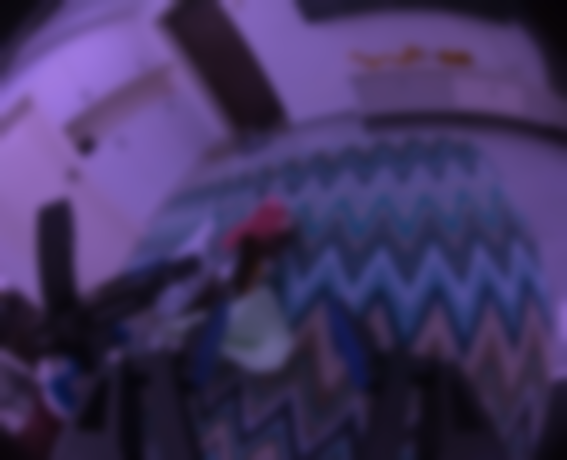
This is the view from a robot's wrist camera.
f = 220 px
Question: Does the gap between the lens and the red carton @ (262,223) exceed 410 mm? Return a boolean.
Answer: false

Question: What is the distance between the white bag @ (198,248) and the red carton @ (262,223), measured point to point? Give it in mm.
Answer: Straight line: 65 mm.

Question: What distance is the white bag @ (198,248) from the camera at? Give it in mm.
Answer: I'd say 193 mm.

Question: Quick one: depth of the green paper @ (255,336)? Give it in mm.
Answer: Approximately 120 mm.

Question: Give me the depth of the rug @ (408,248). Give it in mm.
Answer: Roughly 145 mm from the viewpoint.

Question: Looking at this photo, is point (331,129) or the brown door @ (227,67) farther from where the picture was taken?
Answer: I think the brown door @ (227,67).

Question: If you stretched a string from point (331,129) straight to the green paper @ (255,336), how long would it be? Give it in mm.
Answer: About 1648 mm.

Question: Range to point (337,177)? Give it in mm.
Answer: The depth is 234 mm.

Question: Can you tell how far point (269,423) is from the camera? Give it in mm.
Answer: Its depth is about 111 mm.

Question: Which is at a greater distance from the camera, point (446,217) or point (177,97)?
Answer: Farther: point (177,97)

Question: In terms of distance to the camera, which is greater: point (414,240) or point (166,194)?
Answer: Point (166,194) is the farther one.

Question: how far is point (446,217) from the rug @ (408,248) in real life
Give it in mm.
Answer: It's about 49 mm.

